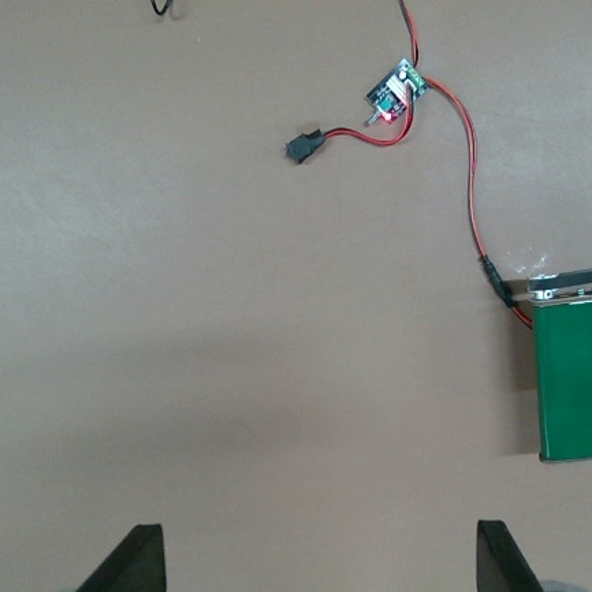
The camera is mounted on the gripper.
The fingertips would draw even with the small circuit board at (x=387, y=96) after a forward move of 36.1 cm.
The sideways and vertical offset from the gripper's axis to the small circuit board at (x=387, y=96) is 3.9 cm to the right and 25.7 cm up.
